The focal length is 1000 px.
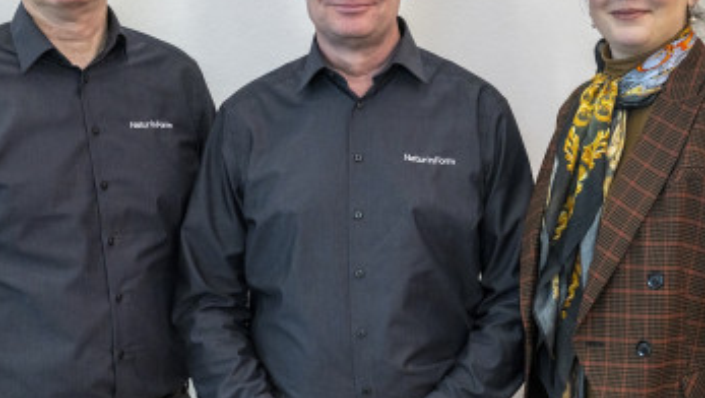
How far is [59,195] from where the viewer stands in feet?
6.37

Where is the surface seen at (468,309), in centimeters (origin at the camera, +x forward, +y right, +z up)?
(201, 23, -22)

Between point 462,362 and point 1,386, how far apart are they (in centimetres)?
89

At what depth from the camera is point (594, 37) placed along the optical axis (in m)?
2.52

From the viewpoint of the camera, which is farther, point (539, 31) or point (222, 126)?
point (539, 31)

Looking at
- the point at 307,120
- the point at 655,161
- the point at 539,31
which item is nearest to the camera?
the point at 655,161

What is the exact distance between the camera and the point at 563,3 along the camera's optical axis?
8.27 ft

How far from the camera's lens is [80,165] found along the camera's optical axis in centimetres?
197

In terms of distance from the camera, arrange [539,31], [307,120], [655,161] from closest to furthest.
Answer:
[655,161] → [307,120] → [539,31]

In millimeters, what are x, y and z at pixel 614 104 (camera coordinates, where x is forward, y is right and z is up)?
(1801, 469, 170)

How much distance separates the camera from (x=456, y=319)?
197 cm

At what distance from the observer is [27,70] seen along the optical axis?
198 cm

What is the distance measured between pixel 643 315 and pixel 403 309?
44cm

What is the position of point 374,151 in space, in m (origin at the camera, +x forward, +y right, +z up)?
(1.95, 0.04, 0.09)

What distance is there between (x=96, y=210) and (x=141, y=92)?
0.27 m

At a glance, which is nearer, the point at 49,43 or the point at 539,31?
the point at 49,43

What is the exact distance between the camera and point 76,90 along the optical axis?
2.00 meters

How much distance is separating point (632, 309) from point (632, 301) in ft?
0.04

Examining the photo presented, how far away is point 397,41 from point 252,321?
642 millimetres

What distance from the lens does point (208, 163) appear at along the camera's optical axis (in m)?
2.04

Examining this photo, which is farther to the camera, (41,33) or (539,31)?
(539,31)

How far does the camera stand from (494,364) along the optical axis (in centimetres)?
192

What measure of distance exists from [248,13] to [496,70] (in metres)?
0.65
